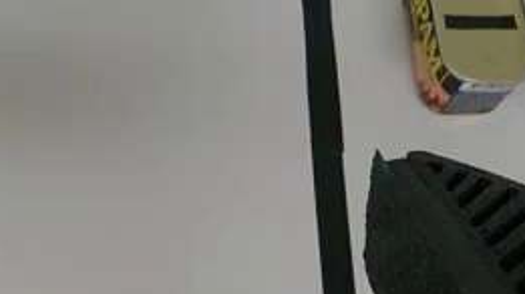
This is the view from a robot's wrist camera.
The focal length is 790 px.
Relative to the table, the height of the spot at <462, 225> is 13.4 inches.
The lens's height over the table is 17.0 inches.
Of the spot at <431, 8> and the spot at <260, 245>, the spot at <431, 8> is higher.
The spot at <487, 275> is 13.7 inches above the table.
